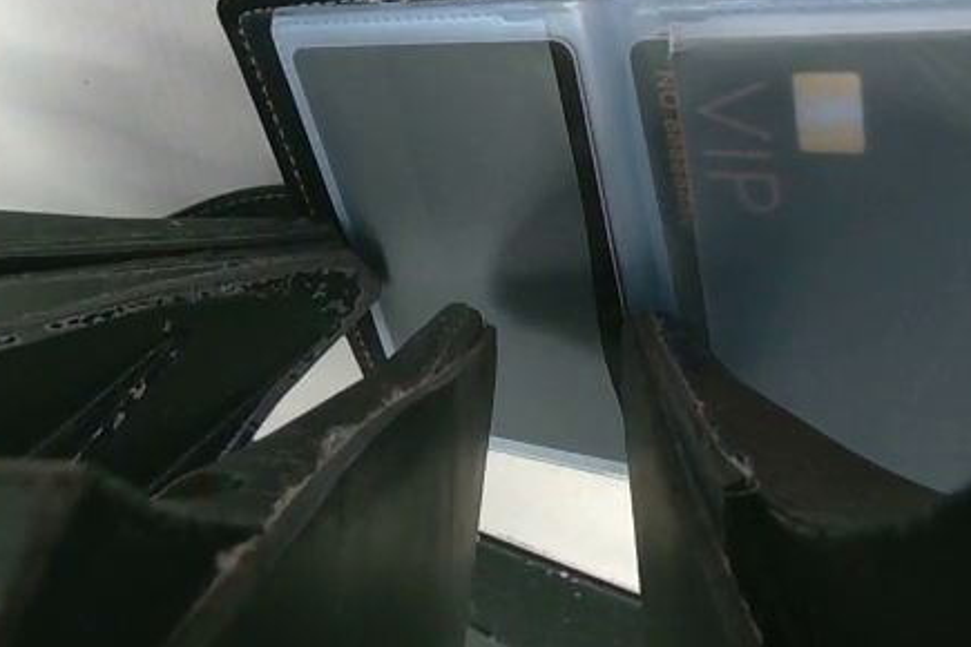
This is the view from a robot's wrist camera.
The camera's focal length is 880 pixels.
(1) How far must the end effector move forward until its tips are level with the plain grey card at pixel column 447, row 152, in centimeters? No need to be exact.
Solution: 2 cm
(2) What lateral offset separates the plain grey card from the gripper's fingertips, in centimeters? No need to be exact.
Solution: 2 cm to the left
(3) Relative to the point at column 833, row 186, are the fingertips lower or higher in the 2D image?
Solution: lower
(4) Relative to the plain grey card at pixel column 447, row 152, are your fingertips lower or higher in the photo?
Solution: lower
